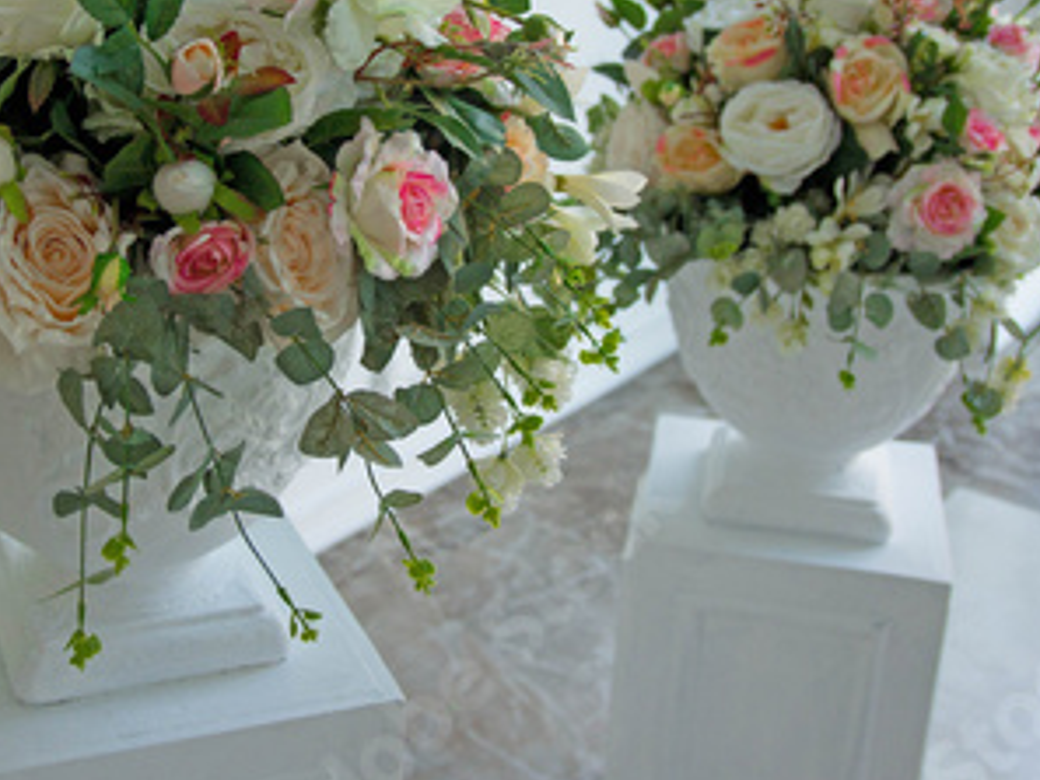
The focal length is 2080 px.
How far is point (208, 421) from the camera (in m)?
1.30
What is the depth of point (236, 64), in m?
1.21
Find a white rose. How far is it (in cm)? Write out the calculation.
Pixel: (47, 267)
Endpoints: (36, 383), (57, 166)
Size in pixels = sqrt((57 - 36)^2 + (383 - 166)^2) = 218 px
True size ≈ 12.3 cm
Distance from the camera = focal length * true size / size in pixels = 2080 * 12.3 / 218 = 117.4 cm
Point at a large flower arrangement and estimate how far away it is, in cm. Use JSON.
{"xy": [117, 134], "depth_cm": 121.8}
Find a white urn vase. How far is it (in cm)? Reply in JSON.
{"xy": [169, 557], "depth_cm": 140.4}
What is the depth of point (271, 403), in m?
1.32
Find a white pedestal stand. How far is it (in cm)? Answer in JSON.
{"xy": [772, 648], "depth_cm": 201.0}
